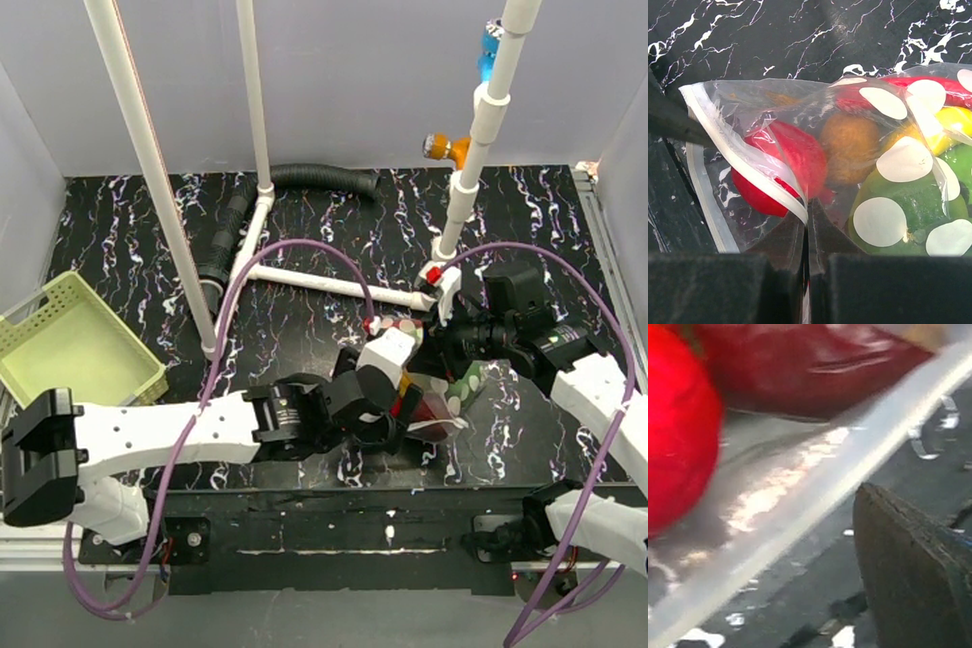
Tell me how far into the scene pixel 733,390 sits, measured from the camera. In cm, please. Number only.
20.7
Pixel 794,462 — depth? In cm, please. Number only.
29.1
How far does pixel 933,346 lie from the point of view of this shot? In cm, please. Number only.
18.6
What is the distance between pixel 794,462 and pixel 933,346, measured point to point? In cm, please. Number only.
11.8
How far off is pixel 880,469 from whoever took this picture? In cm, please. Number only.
30.4
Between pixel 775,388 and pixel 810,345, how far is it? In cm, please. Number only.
2.1
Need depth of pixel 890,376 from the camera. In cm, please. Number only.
19.0
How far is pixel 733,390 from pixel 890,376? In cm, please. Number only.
5.4
